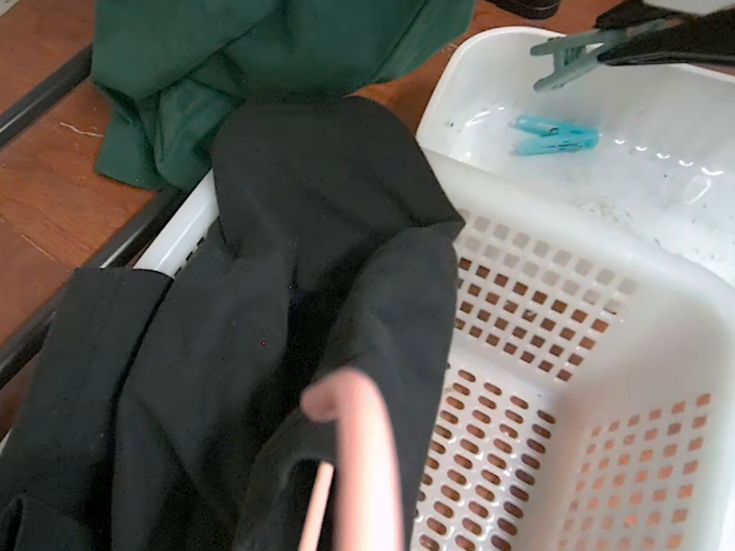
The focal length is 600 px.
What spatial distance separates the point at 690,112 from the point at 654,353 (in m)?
0.220

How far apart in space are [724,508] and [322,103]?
0.823ft

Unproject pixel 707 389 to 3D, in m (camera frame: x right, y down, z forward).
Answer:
(0.138, 0.045, 0.290)

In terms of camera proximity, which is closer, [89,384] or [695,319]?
[89,384]

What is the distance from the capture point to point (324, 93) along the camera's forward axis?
352 millimetres

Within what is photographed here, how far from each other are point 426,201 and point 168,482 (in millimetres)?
190

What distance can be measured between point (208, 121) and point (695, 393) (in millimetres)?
304

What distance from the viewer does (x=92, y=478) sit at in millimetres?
242

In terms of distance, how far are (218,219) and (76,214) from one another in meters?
0.178

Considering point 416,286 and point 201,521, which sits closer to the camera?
point 201,521

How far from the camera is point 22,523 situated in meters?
0.219

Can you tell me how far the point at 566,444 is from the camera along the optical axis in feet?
1.158

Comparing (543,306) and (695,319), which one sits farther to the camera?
(543,306)

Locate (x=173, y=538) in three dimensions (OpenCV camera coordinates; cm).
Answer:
(-8.2, 10.3, 24.0)

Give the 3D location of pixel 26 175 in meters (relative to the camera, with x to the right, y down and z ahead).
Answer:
(-0.278, -0.076, 0.439)

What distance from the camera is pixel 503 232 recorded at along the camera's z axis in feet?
1.122

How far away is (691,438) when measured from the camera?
281 mm

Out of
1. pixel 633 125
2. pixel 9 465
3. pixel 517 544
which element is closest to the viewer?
pixel 9 465

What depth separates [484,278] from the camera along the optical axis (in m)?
0.362

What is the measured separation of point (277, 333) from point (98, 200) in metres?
0.236

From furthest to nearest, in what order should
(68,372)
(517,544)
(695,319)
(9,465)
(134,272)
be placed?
(517,544)
(695,319)
(134,272)
(68,372)
(9,465)

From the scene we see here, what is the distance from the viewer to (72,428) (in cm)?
24.1

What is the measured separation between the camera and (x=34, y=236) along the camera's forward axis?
41.2cm
